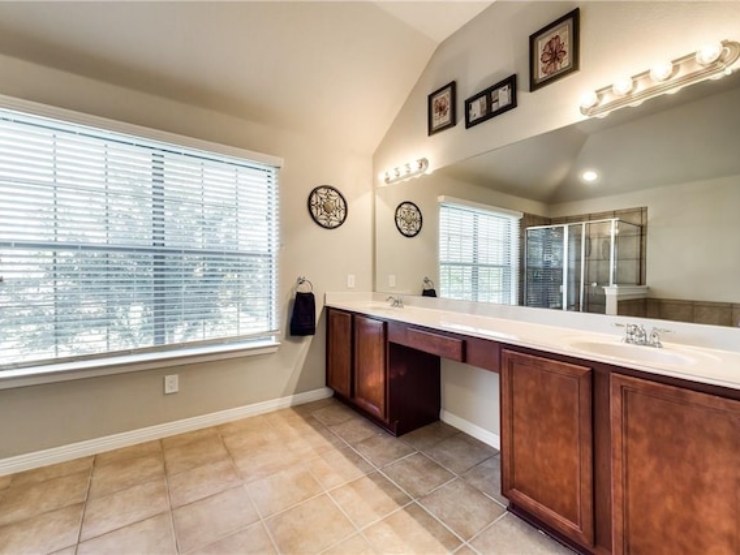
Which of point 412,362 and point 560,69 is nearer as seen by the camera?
point 560,69

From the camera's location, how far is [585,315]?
69.6 inches

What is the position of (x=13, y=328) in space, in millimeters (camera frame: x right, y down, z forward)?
(-2018, 291, 2028)

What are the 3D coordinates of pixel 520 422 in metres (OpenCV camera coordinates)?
(0.69, 0.66, 1.54)

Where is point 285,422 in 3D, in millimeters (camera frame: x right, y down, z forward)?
(-636, 1107, 2643)

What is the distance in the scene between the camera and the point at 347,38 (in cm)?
237

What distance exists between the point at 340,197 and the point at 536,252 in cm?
178

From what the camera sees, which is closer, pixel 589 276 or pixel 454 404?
pixel 589 276

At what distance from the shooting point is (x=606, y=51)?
5.33 ft

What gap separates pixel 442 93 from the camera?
8.37 feet

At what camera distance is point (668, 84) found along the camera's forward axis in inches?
55.9

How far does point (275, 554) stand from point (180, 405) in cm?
147

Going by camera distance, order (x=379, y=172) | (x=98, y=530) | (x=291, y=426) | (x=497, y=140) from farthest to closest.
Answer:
(x=379, y=172) → (x=291, y=426) → (x=497, y=140) → (x=98, y=530)

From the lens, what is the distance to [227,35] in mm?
2161

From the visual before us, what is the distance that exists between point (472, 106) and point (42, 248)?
2799 millimetres

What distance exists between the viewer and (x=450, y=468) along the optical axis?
2.01 m

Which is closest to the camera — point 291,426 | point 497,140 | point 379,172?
point 497,140

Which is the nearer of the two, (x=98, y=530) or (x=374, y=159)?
(x=98, y=530)

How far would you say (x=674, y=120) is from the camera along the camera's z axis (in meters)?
1.47

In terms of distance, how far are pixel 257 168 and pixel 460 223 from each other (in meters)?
1.66

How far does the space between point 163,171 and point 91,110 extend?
19.0 inches

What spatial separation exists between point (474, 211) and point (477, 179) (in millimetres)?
222

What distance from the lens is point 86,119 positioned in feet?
7.02
